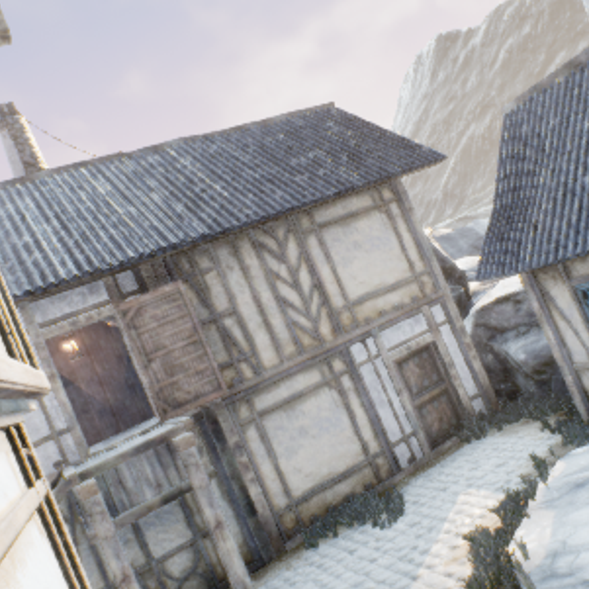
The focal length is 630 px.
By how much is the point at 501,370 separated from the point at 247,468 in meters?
6.63

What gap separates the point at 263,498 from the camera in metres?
11.7

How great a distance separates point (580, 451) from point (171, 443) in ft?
20.1

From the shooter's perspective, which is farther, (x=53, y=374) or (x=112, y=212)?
(x=112, y=212)

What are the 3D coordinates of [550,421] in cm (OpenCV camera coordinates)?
(504, 246, 1185)

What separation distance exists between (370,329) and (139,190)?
5593 millimetres

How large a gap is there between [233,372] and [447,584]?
18.1 feet

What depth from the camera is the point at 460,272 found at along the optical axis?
1802cm

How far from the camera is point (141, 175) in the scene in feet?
45.9

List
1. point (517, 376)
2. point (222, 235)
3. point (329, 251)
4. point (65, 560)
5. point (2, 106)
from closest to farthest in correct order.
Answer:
point (65, 560) < point (222, 235) < point (329, 251) < point (517, 376) < point (2, 106)

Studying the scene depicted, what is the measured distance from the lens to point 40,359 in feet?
35.4

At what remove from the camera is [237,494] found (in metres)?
11.5

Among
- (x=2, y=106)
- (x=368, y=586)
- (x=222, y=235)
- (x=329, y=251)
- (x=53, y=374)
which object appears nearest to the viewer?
(x=368, y=586)

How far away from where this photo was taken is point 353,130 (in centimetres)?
1553

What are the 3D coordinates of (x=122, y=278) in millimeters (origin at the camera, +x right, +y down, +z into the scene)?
(-2997, -310, 11544)

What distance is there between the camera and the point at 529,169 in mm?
11069

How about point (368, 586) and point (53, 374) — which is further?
point (53, 374)

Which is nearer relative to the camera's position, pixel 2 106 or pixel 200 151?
pixel 200 151

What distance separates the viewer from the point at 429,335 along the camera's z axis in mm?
13472

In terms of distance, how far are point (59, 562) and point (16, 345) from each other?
1.23m

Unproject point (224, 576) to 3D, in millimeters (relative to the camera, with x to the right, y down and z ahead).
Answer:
(-1138, 4833, 11167)

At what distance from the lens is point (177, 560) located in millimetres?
10962

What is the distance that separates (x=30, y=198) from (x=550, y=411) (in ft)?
37.6
